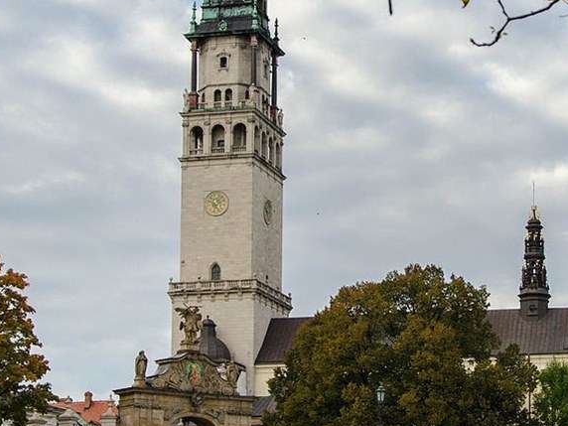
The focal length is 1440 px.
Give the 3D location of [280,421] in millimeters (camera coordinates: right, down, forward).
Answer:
(-125, 9020, 63238)

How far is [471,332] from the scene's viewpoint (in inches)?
2494

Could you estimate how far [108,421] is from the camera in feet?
225

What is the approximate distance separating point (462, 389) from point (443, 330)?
2.83 m

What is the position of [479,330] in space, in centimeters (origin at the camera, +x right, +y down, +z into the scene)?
(862, 519, 6369)

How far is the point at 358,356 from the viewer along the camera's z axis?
199 ft

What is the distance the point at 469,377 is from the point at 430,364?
5.57ft

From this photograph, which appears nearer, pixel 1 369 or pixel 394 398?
pixel 1 369

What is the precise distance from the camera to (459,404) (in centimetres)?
5776

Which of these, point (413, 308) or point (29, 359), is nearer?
point (29, 359)

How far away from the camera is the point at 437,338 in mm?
59290

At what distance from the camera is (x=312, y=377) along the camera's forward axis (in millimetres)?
61434

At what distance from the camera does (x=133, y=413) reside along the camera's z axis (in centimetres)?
7037

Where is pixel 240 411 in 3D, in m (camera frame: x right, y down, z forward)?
(-2.23, 10.42, 76.87)

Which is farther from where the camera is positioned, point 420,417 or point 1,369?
point 420,417

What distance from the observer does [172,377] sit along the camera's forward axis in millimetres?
74330

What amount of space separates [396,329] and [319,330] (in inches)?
138

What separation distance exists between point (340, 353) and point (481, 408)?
6394mm

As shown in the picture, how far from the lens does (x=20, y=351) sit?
4996 cm

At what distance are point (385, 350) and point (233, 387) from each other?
20230mm

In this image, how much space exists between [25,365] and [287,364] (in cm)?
1911
